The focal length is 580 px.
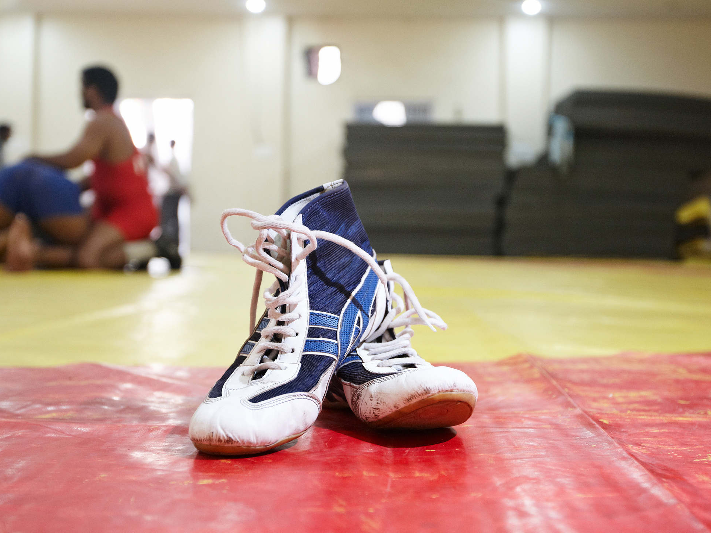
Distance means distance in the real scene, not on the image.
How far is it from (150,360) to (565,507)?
0.87 metres

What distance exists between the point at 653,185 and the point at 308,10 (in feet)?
14.6

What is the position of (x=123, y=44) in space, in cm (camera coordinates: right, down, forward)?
(-288, -276, 733)

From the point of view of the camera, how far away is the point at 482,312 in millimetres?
1876

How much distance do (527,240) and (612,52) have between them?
2798 mm

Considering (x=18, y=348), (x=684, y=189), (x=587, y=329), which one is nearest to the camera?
(x=18, y=348)

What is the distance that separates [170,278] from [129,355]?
76.2 inches

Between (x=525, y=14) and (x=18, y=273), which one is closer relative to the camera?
(x=18, y=273)

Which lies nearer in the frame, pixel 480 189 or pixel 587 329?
pixel 587 329

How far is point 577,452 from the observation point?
0.64 m

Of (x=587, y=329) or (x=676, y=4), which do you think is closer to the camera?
(x=587, y=329)

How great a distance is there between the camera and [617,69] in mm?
7095

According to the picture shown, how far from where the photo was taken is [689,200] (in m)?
7.01

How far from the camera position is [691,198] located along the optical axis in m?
7.09

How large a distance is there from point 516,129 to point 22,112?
6122mm

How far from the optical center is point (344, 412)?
0.80 metres

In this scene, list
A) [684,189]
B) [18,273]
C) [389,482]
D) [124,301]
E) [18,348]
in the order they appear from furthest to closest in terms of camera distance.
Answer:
[684,189] > [18,273] > [124,301] > [18,348] > [389,482]

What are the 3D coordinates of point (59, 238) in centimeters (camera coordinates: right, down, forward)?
(-168, -16, 335)

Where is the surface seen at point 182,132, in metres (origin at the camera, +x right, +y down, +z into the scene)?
(-2.24, -1.74, 7.63)

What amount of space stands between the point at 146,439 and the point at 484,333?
3.19 feet

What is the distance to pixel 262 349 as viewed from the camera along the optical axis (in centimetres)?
67

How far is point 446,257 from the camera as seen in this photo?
598cm

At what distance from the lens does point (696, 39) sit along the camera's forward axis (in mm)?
7054
